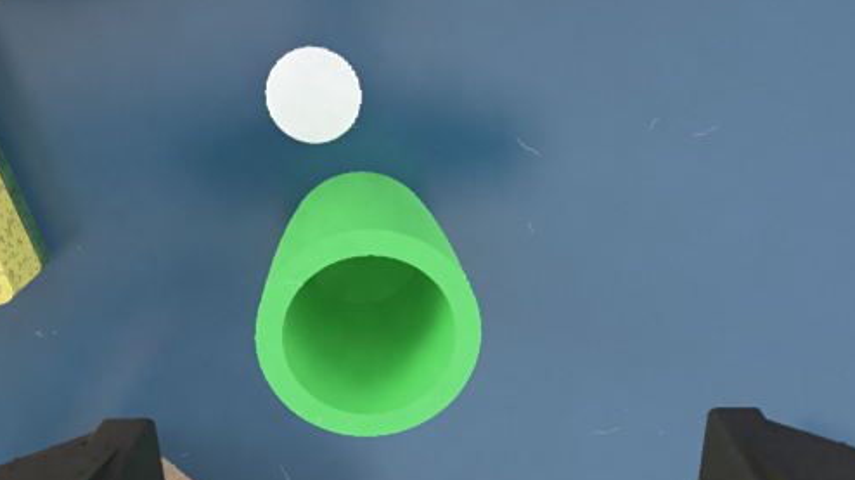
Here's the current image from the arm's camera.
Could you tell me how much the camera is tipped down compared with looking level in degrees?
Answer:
72
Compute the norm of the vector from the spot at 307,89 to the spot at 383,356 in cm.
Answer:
6.8
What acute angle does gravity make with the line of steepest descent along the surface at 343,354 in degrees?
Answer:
2
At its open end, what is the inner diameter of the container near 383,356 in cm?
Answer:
3.4
